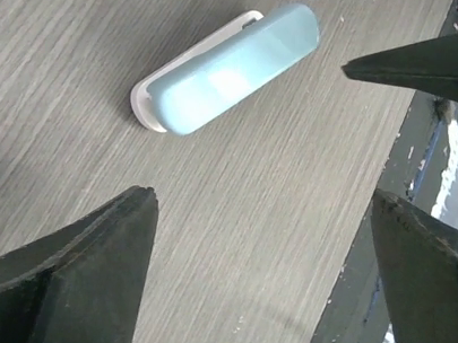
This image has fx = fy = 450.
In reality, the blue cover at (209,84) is 3 centimetres wide.
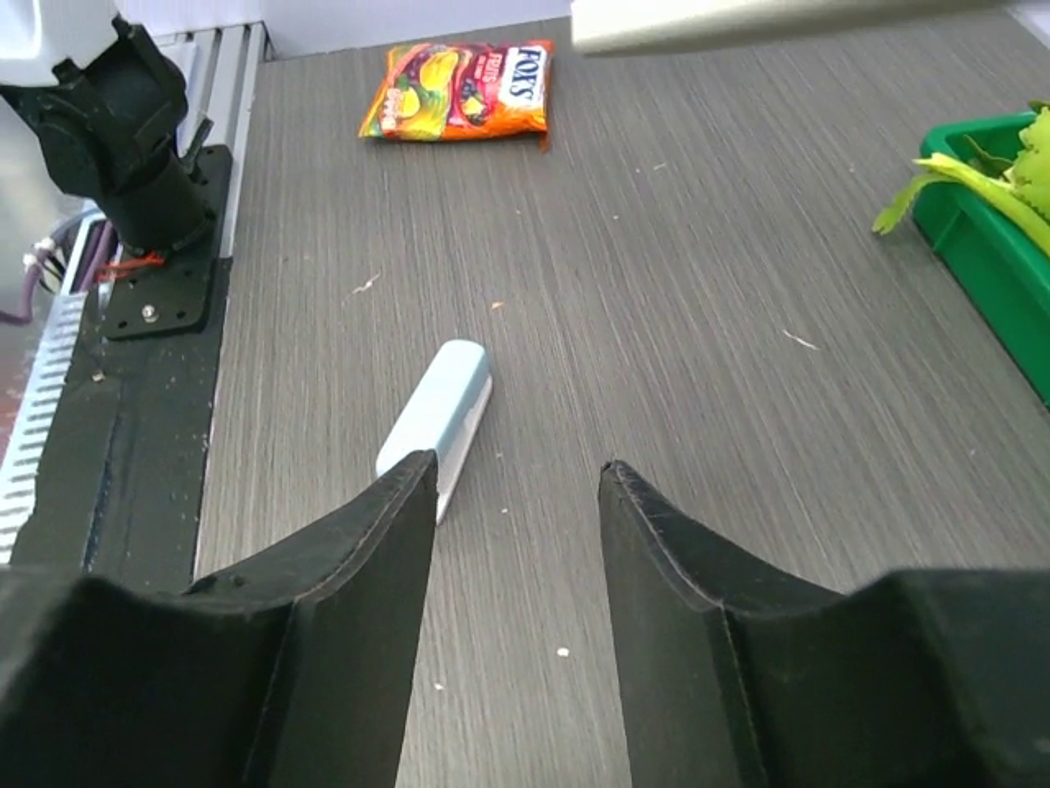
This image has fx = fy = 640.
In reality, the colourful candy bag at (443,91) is 14 centimetres wide.
